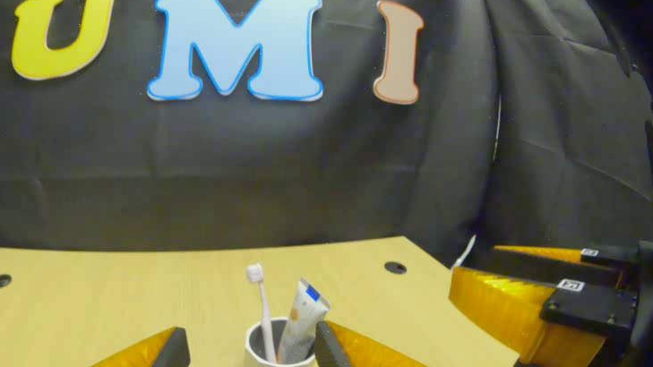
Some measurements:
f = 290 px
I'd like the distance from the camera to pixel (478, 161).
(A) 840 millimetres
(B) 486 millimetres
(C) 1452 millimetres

A

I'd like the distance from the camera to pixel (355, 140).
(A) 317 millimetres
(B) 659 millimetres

B

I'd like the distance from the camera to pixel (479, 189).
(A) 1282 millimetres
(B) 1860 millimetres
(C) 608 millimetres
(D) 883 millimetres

D

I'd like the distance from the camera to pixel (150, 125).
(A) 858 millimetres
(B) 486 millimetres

B

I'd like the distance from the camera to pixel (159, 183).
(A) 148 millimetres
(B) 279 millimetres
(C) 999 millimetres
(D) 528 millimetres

D

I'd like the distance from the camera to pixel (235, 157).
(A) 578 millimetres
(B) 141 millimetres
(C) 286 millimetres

A

